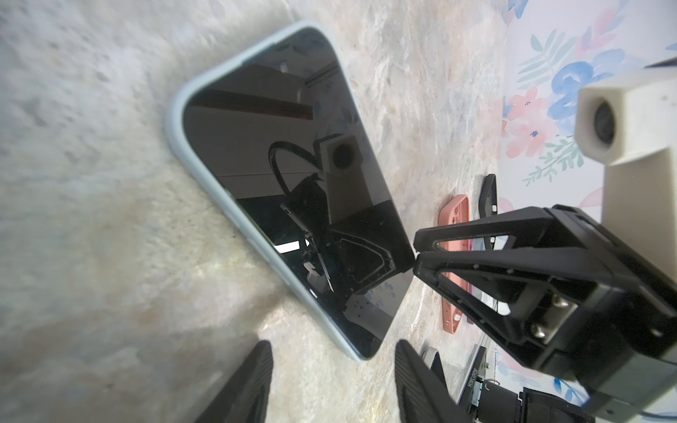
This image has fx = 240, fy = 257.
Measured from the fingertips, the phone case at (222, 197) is 0.069 m away.
